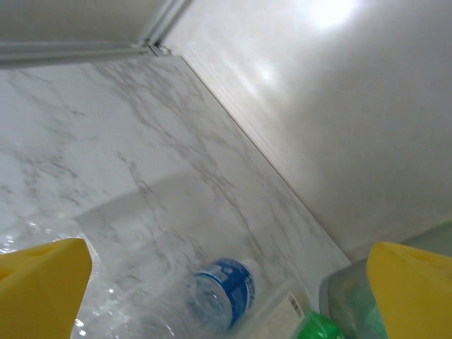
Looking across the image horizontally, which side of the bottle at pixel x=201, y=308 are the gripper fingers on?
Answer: right
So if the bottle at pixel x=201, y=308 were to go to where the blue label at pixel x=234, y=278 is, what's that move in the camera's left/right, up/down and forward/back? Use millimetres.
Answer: right 34 / up 31 / forward 2
